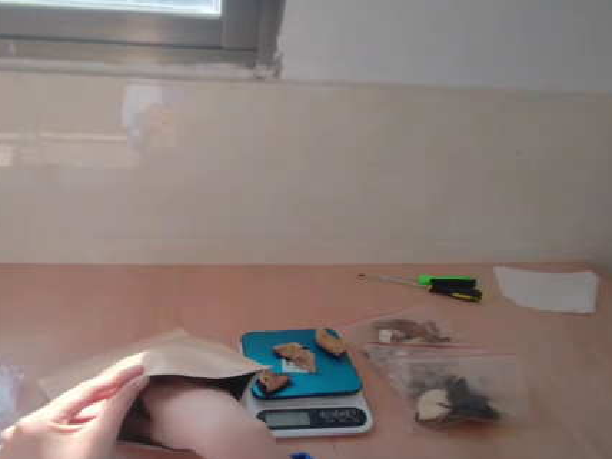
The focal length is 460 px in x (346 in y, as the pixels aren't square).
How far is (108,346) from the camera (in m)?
0.533

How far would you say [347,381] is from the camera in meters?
0.506

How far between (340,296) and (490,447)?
0.322m

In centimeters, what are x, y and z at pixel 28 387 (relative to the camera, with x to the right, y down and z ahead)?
(-31.0, 23.5, 45.0)

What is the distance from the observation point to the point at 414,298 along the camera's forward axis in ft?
2.387

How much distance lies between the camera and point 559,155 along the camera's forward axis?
2.828 feet

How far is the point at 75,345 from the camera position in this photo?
52.5cm

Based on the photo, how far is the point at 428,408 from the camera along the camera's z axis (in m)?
0.493

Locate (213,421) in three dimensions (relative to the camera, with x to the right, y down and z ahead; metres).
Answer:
(-0.060, 0.166, 0.272)

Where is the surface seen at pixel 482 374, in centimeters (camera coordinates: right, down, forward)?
(21.0, 23.6, 55.5)

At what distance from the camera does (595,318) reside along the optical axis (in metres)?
0.731

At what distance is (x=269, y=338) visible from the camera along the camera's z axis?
1.816 feet

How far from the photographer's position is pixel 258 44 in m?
0.579
